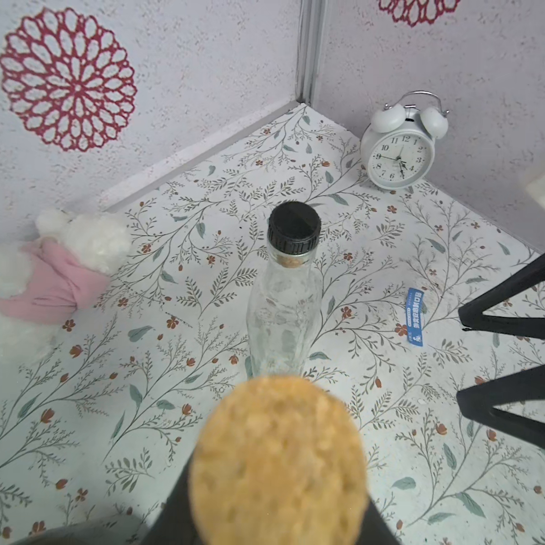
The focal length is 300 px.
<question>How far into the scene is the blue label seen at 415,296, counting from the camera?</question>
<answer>The camera is 16.8 inches from the blue label seen at 415,296.</answer>
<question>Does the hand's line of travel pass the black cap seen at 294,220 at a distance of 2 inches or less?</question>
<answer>Yes</answer>
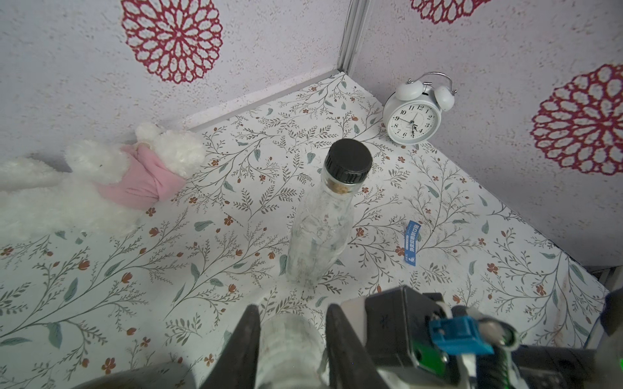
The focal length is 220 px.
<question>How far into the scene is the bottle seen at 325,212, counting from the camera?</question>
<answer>The camera is 7.1 inches from the bottle seen at 325,212.</answer>
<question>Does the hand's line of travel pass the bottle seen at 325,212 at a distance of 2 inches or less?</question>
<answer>Yes</answer>
